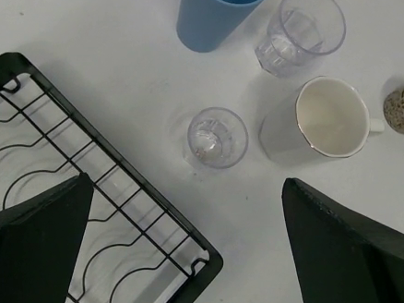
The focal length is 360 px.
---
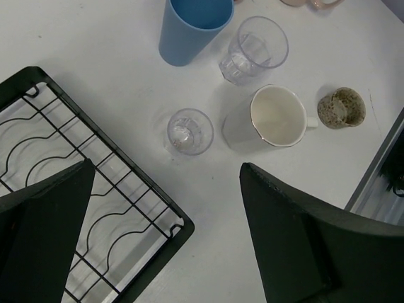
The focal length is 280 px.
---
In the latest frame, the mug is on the right.
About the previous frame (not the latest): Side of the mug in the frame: right.
